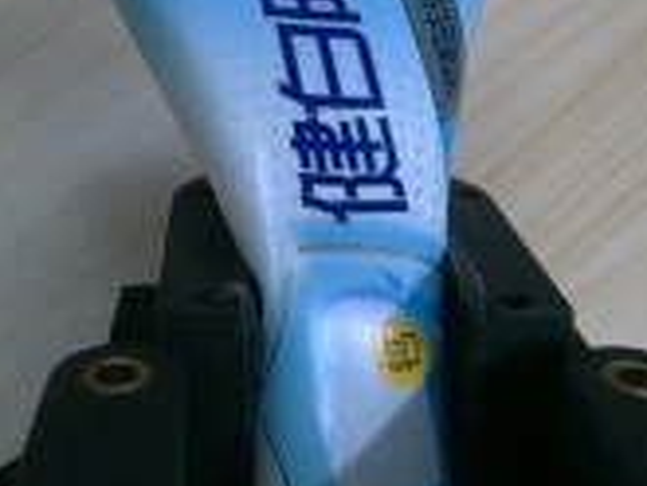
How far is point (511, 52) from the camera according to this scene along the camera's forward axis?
16.1cm

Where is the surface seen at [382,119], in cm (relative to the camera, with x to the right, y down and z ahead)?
(0.6, -1.2, 8.4)

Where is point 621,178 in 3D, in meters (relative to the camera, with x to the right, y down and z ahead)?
(0.054, -0.012, 0.159)

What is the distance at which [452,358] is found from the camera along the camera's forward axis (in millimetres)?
83

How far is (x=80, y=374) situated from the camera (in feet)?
0.235

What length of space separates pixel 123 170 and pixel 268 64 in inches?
2.44

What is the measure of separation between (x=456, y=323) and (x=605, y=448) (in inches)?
0.75

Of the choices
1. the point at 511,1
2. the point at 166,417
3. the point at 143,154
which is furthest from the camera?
the point at 511,1

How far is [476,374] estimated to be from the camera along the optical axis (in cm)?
7.9

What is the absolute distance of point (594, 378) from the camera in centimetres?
7.6

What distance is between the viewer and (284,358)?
79 mm

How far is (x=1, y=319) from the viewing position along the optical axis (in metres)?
0.127

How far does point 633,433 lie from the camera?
2.71 inches

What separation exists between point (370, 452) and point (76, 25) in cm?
9.8

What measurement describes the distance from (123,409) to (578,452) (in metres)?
0.037

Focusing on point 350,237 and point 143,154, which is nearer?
point 350,237

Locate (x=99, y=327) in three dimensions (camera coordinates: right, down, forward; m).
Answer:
(-0.035, 0.013, 0.130)

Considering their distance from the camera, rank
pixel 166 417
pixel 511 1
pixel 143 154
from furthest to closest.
pixel 511 1
pixel 143 154
pixel 166 417

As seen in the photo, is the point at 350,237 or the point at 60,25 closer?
the point at 350,237

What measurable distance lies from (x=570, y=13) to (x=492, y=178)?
4.0cm

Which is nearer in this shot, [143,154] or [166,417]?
[166,417]

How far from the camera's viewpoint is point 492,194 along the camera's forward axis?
152 mm
